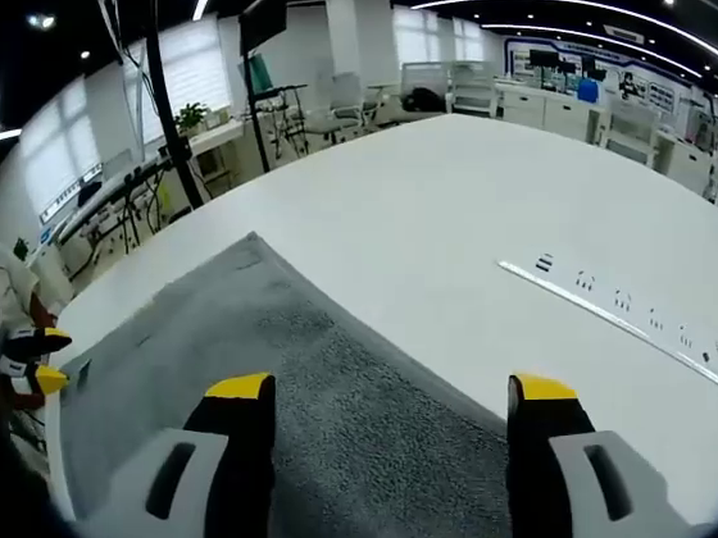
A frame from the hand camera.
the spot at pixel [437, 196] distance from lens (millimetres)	311
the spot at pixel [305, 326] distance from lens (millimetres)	194
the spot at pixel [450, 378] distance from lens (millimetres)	145
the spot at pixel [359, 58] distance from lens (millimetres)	3042
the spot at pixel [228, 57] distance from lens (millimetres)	2985
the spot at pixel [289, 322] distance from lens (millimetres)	200
